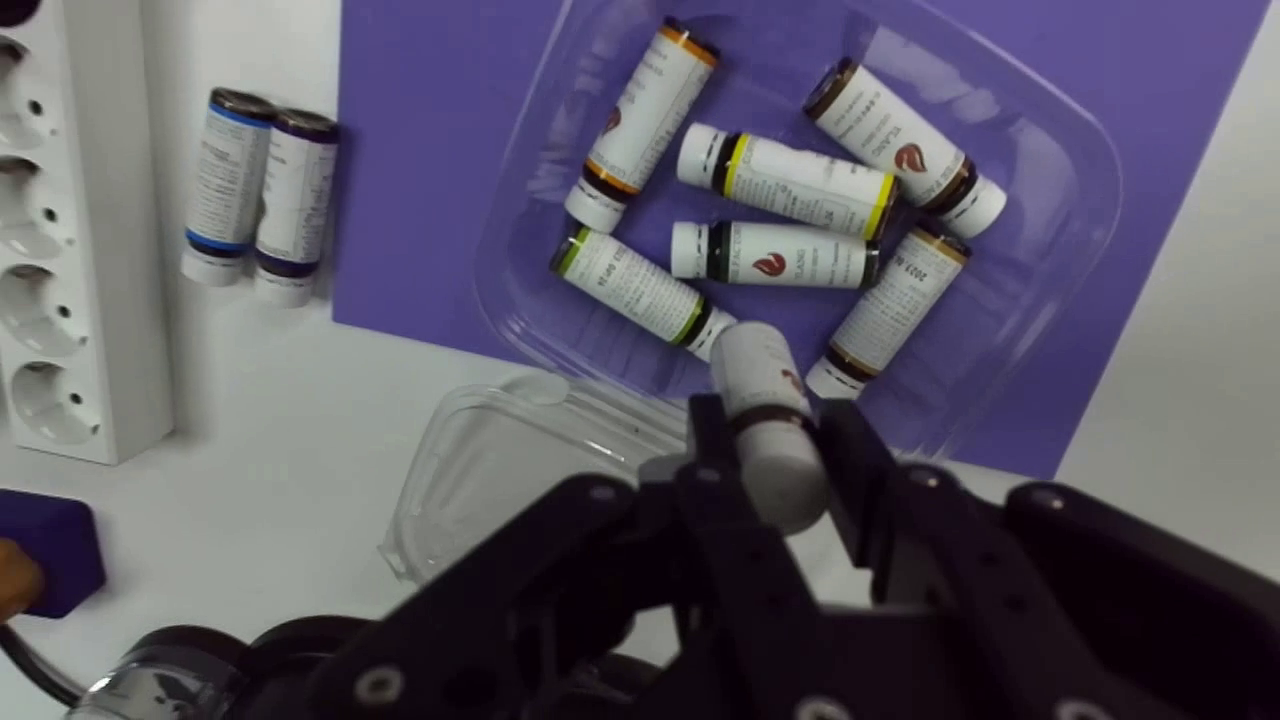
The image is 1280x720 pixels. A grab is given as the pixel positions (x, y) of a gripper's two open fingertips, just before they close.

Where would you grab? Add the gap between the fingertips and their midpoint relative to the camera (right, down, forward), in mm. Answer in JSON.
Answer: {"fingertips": [[187, 171], [354, 229]], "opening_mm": 72, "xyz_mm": [-156, -68, 308]}

